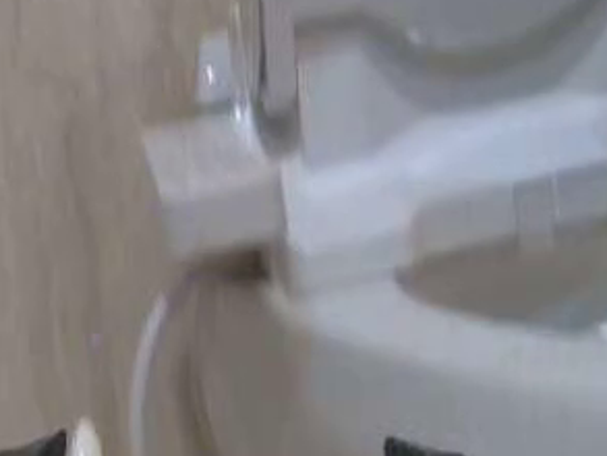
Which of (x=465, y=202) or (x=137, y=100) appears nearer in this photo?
(x=465, y=202)

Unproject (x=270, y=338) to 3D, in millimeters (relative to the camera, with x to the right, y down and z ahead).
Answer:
(-25, 58, 472)

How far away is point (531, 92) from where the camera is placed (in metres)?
0.580

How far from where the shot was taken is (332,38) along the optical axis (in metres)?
0.519

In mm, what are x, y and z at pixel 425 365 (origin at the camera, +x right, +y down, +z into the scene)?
(55, 48, 324)

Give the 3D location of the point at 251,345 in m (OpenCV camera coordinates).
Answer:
(-0.042, 0.067, 0.512)

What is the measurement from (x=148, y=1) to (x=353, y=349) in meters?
0.553

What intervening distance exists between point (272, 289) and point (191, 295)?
0.128 m

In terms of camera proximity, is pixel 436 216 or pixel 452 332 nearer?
pixel 452 332

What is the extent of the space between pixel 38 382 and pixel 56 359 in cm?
2.9

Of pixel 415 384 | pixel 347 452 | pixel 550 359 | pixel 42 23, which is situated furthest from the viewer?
pixel 42 23

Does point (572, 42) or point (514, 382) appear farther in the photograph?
point (572, 42)

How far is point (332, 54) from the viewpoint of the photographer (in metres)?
0.521

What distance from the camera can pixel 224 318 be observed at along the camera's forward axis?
57.3 centimetres

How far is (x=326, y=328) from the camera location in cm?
40.5

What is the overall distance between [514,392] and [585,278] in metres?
0.296

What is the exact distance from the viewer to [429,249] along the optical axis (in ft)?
1.669

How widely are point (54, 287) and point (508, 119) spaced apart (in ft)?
1.693

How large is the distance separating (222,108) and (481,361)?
1.318ft

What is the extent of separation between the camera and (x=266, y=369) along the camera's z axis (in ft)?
1.581

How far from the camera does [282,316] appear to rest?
0.456 meters

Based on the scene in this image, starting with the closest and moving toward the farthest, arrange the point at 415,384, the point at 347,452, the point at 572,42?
the point at 415,384, the point at 347,452, the point at 572,42

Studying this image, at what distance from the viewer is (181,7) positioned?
2.684 ft
